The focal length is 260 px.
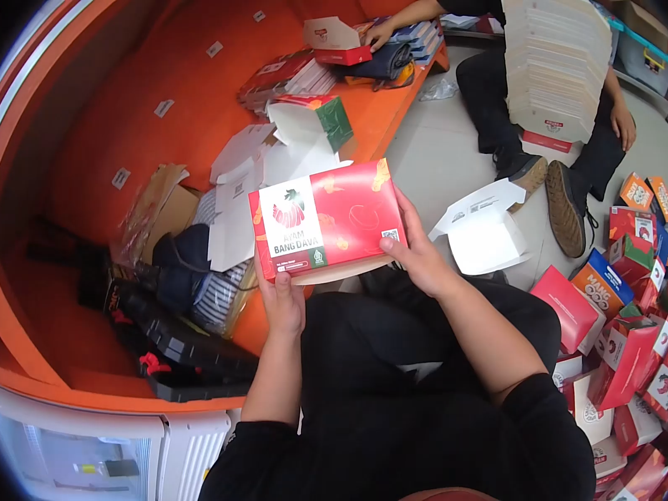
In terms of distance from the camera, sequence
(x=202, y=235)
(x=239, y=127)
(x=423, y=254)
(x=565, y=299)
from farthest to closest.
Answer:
(x=239, y=127) → (x=202, y=235) → (x=565, y=299) → (x=423, y=254)

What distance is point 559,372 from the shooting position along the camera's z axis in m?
0.348

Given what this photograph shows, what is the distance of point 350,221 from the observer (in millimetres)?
287

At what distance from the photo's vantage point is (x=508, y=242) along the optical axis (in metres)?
0.552

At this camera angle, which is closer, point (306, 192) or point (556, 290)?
point (306, 192)

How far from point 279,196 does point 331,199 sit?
62 millimetres

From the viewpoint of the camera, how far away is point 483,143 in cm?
68.2

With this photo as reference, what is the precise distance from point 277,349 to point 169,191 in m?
0.606

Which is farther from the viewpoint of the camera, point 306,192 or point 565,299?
point 565,299

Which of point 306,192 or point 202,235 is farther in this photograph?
point 202,235

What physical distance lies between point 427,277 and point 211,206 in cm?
62.7

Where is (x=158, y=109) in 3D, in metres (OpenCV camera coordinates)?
(-0.633, -0.504, 0.658)

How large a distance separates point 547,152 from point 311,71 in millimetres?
829

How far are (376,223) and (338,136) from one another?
302 mm

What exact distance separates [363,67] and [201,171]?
2.431 ft

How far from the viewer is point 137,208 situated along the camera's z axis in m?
0.714

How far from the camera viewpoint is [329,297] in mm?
507

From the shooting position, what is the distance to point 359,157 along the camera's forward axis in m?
0.630

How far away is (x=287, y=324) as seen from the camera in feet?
1.043

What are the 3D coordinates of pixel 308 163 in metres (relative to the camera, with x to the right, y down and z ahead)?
(-0.059, -0.195, 0.556)

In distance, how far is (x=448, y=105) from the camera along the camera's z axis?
81.0 centimetres

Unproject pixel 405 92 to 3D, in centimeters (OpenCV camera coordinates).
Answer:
(21.8, -50.2, 67.8)

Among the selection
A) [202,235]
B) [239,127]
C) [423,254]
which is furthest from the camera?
[239,127]
